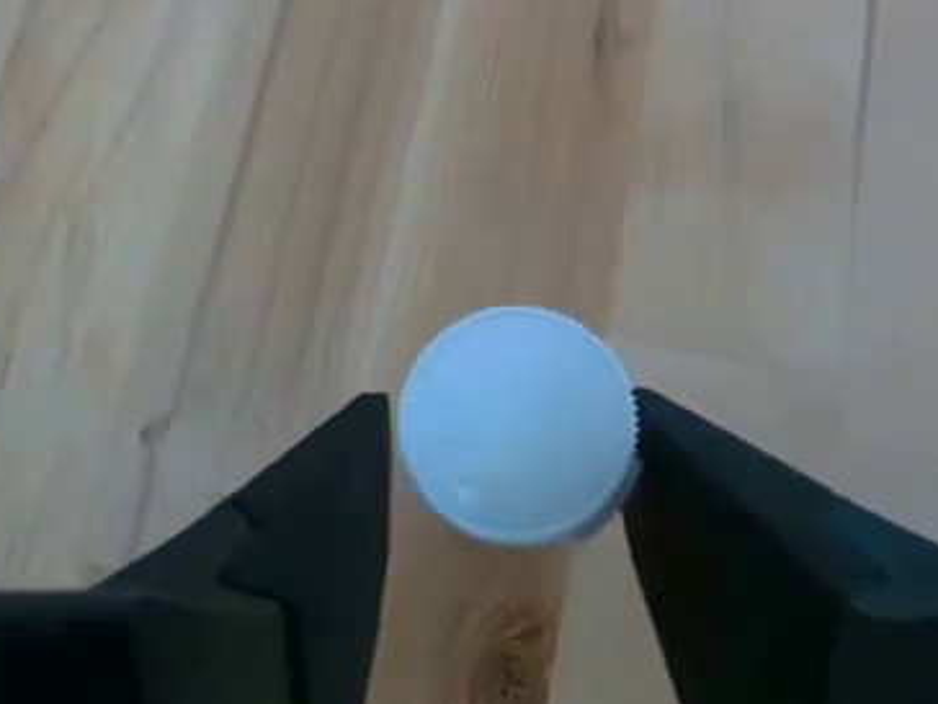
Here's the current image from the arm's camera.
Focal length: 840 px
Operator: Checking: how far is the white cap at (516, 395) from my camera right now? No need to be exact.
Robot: Approx. 9 centimeters
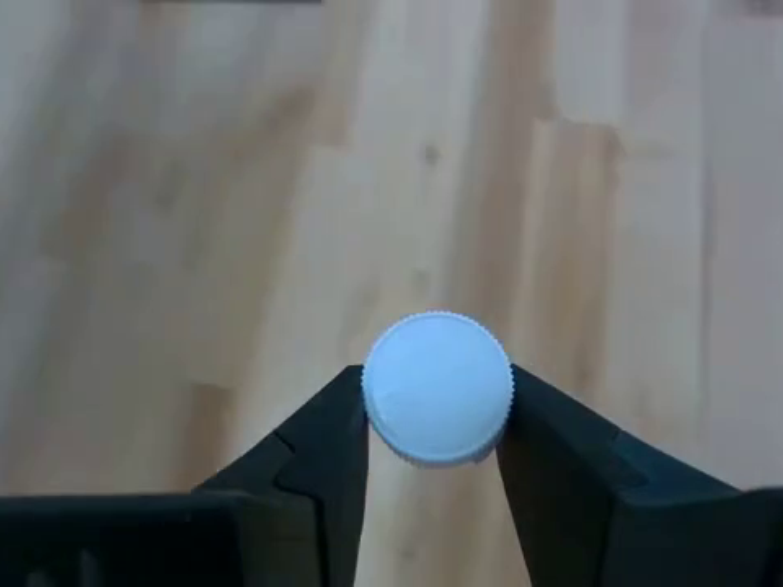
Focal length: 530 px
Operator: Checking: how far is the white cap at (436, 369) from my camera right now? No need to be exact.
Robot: Approx. 10 centimeters
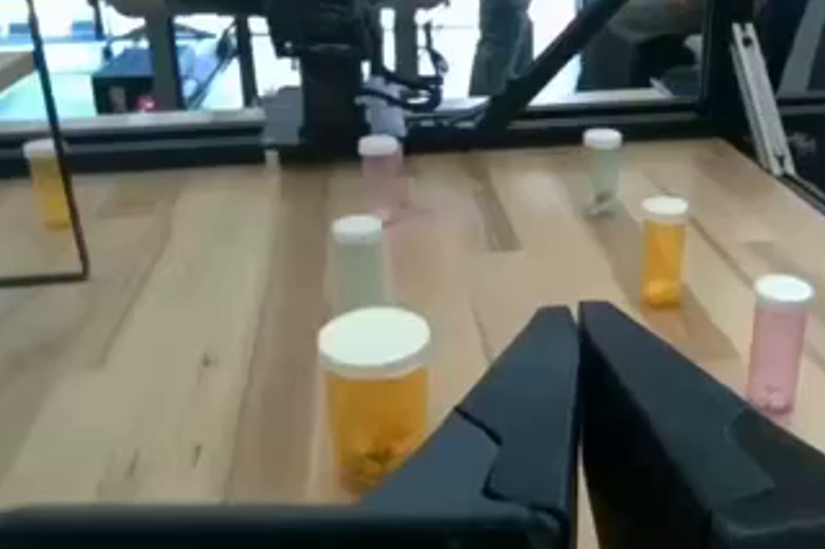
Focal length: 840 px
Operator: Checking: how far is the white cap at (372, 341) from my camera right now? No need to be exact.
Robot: Approx. 33 centimeters
